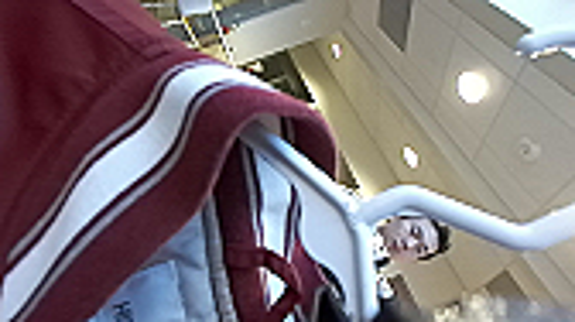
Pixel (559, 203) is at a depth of 1.87 meters.
